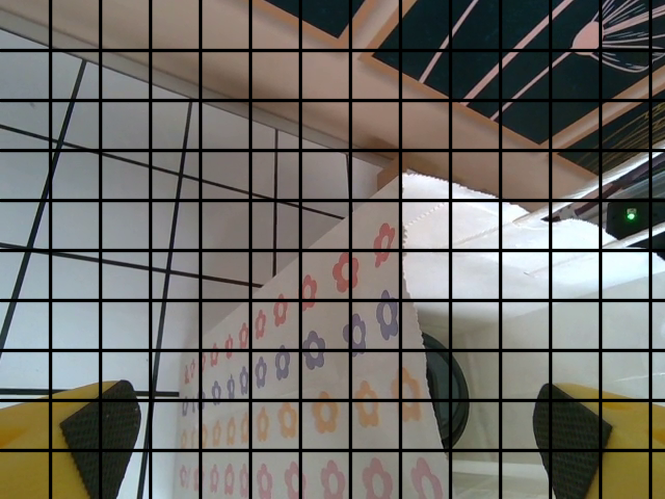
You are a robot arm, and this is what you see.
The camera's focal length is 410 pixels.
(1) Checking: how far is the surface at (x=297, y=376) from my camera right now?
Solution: 16.6 cm.
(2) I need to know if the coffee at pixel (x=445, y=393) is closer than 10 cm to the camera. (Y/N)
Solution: N.
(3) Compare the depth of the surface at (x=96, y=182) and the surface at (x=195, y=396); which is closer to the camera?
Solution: The surface at (x=195, y=396).
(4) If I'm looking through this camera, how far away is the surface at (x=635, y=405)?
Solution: 7.7 cm.
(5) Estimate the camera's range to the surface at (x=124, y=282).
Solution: 32.9 cm.
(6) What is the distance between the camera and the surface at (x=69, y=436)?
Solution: 7.2 cm.
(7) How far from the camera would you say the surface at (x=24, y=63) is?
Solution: 35.4 cm.
